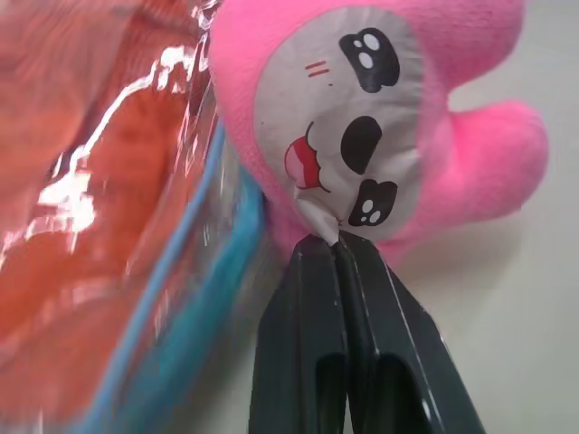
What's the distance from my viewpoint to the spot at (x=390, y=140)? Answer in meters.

0.086

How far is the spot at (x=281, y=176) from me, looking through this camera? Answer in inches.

3.4

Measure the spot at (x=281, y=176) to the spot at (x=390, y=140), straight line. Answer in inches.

1.1

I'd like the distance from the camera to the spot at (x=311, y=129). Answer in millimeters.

79

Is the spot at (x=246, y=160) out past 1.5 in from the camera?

yes

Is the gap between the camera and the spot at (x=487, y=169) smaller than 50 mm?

no

